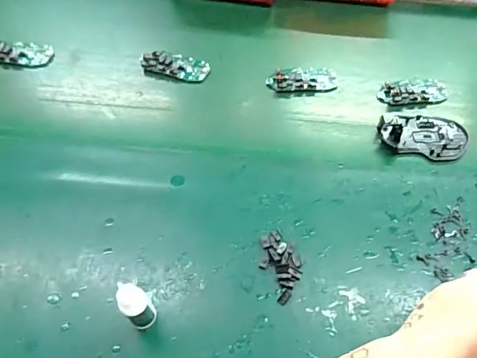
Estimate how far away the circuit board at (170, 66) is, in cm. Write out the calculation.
Endpoints: (140, 58), (209, 74)
True size ~ 9.9 cm
Apparent size = sqrt((209 - 140)**2 + (74 - 58)**2) = 71 px
Focal length ~ 410 px
Distance = focal length * true size / apparent size = 410 * 9.9 / 71 = 57.2 cm
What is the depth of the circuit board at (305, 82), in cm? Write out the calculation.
Endpoints: (265, 81), (337, 80)
True size ~ 10.2 cm
Apparent size = sqrt((337 - 265)**2 + (81 - 80)**2) = 72 px
Distance = focal length * true size / apparent size = 410 * 10.2 / 72 = 58.1 cm
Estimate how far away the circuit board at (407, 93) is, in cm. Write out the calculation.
Endpoints: (376, 95), (446, 91)
True size ~ 9.8 cm
Apparent size = sqrt((446 - 376)**2 + (95 - 91)**2) = 70 px
Distance = focal length * true size / apparent size = 410 * 9.8 / 70 = 57.4 cm
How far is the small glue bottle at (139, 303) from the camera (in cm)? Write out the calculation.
Endpoints: (117, 284), (154, 322)
True size ~ 4.5 cm
Apparent size = sqrt((154 - 117)**2 + (322 - 284)**2) = 53 px
Distance = focal length * true size / apparent size = 410 * 4.5 / 53 = 34.8 cm
